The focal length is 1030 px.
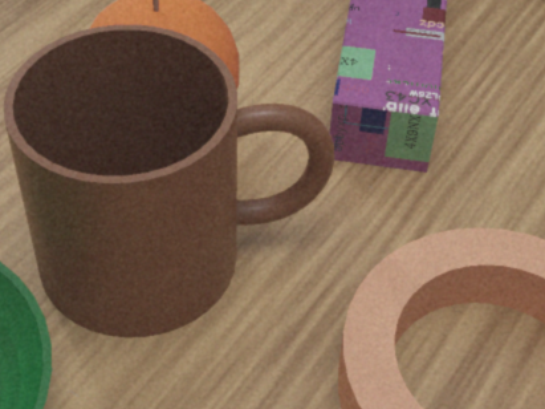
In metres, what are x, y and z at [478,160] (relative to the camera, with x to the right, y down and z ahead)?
(0.090, -0.020, 0.451)

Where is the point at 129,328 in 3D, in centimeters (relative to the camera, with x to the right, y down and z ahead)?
(-5.2, 4.5, 38.0)

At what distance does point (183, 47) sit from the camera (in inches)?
14.53

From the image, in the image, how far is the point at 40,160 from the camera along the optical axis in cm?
32.6

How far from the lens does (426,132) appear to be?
1.397 feet

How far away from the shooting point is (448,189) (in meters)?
0.439

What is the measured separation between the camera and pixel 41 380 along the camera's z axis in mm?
341

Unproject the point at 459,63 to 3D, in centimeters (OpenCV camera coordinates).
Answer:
(9.0, -6.8, 49.3)

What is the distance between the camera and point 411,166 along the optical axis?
1.450ft

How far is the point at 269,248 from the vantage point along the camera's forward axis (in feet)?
1.359

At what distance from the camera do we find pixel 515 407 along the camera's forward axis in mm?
370

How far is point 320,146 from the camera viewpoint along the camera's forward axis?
14.60 inches
